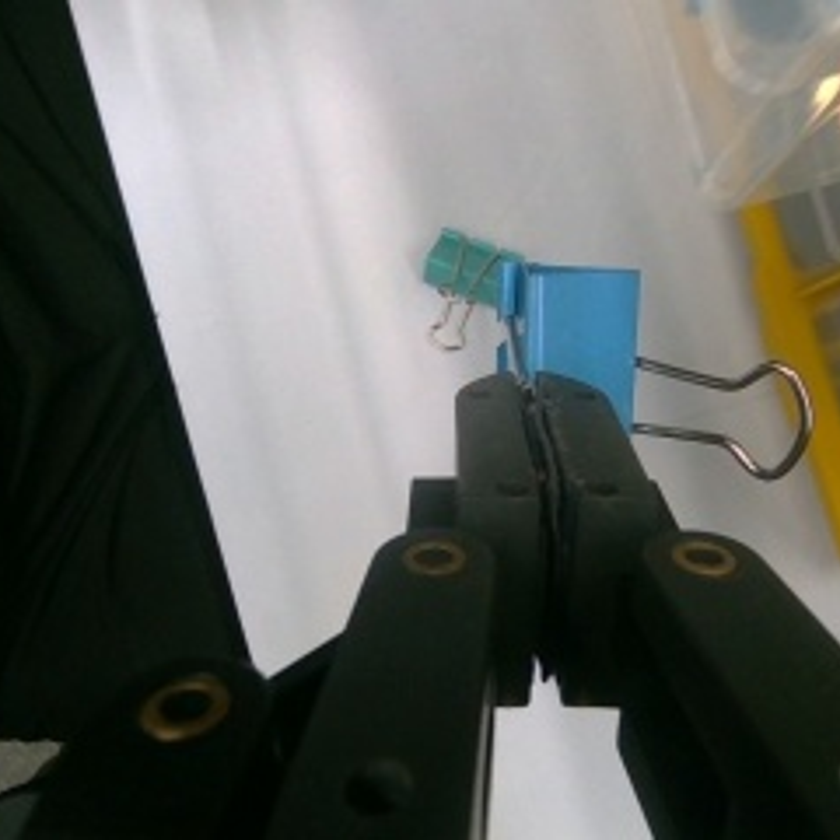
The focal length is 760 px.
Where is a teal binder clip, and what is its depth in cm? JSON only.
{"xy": [463, 264], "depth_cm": 36.1}
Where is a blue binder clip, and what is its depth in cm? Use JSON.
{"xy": [572, 306], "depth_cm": 13.2}
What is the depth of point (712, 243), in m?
0.374
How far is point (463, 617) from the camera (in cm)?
6.7
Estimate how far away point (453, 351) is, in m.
0.375
